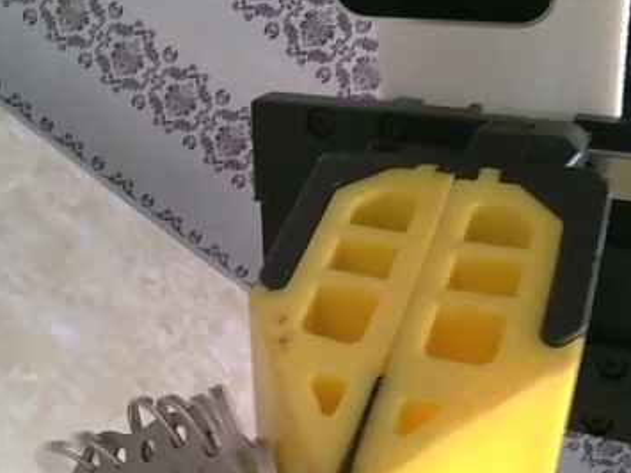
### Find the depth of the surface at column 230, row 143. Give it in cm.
~68.2 cm.

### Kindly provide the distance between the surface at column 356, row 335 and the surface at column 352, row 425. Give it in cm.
~2.0 cm.

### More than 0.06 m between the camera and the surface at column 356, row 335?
Yes.

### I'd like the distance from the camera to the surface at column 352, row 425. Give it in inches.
~3.6 in.

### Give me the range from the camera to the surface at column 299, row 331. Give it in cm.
~10.3 cm.

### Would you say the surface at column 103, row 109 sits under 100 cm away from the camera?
Yes.

